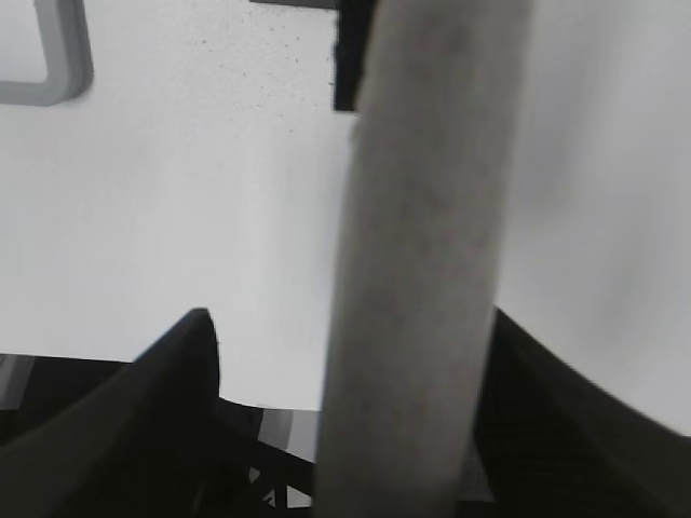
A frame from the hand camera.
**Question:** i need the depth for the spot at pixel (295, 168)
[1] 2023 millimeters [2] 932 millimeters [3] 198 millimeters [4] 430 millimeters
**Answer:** 3

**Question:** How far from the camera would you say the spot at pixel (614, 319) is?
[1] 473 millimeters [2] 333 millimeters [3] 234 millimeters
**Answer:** 3

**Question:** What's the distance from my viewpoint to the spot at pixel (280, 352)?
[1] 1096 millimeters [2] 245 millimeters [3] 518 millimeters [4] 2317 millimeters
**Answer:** 2

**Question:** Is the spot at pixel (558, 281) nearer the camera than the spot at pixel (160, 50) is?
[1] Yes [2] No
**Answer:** 2

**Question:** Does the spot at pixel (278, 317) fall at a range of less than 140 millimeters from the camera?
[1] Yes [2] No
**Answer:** 2

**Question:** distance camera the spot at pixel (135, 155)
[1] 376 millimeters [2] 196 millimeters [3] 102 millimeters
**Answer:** 2

